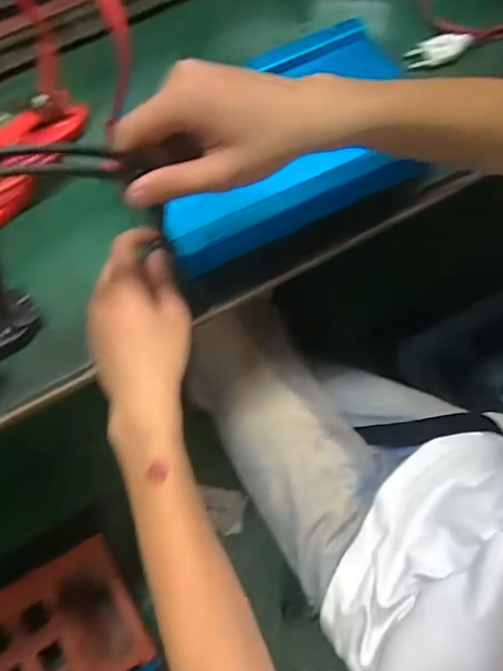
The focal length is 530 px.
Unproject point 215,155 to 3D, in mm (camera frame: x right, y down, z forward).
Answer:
(-23, -115, 338)

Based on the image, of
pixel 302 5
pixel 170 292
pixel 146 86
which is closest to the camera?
pixel 170 292

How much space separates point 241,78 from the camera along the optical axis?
0.341 metres

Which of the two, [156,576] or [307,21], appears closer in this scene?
[156,576]

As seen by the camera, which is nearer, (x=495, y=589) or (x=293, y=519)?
(x=495, y=589)

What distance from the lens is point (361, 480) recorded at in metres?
0.590

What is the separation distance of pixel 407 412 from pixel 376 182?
0.958 ft

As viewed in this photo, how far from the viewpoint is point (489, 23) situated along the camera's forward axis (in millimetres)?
622

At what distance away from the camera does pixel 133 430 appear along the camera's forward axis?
1.287ft

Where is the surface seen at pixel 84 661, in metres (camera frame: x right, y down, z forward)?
(-0.314, 0.612, 0.997)

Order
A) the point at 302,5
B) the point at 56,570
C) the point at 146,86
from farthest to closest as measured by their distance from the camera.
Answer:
the point at 56,570 > the point at 146,86 > the point at 302,5

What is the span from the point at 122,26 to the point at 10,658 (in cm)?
105.8

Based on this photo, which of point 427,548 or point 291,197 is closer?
point 291,197

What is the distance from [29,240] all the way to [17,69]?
0.622 ft

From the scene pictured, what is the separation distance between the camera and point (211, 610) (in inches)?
14.45

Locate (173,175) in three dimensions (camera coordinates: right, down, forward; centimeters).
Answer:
(-5.0, -10.3, 34.2)

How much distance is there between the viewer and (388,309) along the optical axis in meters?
1.202

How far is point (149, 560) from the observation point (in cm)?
36.9

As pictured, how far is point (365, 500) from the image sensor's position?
595 mm

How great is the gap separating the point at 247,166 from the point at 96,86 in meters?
0.389

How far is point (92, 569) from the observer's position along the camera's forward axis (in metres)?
1.033

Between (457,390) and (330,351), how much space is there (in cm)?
28.8

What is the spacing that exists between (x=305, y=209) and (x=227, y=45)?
0.362 m
